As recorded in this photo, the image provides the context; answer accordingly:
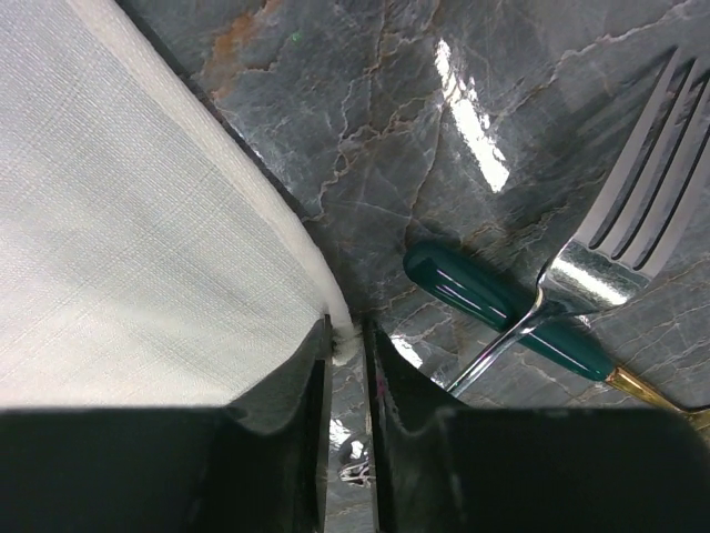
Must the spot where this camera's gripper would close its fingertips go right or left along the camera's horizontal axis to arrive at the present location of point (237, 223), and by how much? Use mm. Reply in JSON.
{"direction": "left", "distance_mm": 32}

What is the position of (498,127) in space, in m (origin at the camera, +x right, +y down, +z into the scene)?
(0.038, -0.036, 0.112)

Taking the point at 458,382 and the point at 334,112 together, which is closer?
the point at 334,112

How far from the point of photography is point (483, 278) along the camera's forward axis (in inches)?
5.02

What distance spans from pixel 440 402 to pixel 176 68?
0.098 metres

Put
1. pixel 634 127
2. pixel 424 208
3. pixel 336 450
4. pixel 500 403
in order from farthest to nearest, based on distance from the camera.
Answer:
pixel 336 450, pixel 500 403, pixel 424 208, pixel 634 127

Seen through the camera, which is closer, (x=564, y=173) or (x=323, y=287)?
(x=564, y=173)

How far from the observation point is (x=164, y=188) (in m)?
0.123

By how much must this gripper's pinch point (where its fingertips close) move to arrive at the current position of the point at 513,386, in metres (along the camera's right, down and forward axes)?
(0.063, 0.025, 0.017)

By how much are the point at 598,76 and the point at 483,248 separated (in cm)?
5.3

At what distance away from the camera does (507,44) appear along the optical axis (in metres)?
0.101

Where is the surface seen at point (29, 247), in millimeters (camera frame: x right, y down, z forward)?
(-103, -7, 136)

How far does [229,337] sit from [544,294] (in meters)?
0.105

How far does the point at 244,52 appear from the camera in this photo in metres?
0.104

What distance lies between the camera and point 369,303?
14.5cm

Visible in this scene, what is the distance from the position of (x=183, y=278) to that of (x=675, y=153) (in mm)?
141

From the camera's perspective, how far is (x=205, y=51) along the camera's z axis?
4.08 inches

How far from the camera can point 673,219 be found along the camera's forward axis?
10.4 centimetres

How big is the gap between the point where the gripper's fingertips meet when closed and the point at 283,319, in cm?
2.2

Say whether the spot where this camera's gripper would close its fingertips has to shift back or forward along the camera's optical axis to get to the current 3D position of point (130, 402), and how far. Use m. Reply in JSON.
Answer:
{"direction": "forward", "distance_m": 0.029}

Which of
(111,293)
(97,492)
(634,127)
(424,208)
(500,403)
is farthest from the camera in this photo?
(500,403)

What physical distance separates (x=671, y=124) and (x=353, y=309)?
3.94 inches

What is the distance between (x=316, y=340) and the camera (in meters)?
0.125

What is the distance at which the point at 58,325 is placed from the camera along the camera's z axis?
155 millimetres

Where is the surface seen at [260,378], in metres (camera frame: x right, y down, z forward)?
(-0.020, 0.024, 0.093)

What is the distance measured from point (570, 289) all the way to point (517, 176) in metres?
0.033

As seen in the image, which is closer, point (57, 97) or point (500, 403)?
point (57, 97)
